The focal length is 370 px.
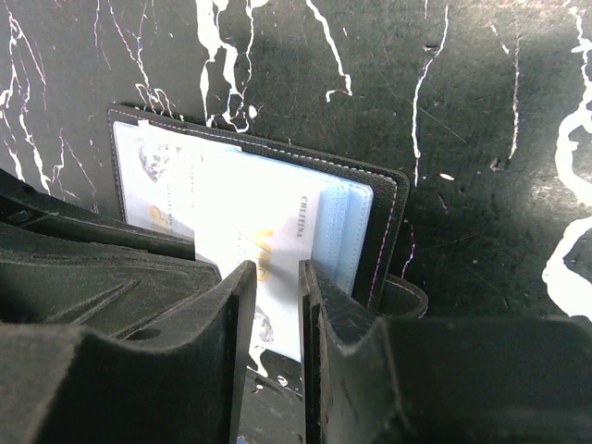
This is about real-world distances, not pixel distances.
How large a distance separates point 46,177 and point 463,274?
27.1 centimetres

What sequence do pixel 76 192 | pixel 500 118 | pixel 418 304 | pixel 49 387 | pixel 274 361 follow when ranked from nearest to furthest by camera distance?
1. pixel 49 387
2. pixel 500 118
3. pixel 418 304
4. pixel 274 361
5. pixel 76 192

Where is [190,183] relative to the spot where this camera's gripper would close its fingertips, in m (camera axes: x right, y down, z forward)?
(-0.041, -0.036, 0.019)

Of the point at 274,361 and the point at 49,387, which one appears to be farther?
the point at 274,361

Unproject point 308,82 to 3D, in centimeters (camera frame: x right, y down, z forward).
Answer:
(0.4, -5.2, 13.2)

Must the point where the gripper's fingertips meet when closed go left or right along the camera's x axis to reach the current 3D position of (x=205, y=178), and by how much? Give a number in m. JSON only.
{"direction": "left", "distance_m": 0.032}

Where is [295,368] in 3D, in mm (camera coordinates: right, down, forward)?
(-1, 75, 191)

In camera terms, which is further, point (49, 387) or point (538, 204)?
point (538, 204)

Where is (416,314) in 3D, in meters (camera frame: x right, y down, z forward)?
(0.045, 0.034, 0.136)

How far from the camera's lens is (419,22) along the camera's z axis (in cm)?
10.8

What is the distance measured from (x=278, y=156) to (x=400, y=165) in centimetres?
4.9

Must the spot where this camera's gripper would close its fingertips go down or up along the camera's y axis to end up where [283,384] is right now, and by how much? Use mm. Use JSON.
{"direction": "down", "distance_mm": 71}

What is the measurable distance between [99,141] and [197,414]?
191 mm

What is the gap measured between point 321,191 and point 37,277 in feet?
0.347

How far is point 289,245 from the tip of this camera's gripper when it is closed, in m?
0.010

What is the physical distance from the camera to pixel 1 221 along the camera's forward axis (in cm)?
13.1

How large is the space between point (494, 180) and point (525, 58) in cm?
3.5

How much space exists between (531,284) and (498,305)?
1.3cm

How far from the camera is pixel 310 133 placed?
0.139 m

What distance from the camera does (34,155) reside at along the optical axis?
251 mm

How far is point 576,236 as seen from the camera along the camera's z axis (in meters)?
0.107

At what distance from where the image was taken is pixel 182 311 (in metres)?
0.089

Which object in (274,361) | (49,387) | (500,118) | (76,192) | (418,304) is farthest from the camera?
(76,192)

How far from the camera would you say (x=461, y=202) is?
0.120 meters

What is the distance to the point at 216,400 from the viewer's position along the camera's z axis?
71mm

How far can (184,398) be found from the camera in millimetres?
57

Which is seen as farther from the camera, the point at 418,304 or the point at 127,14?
the point at 127,14
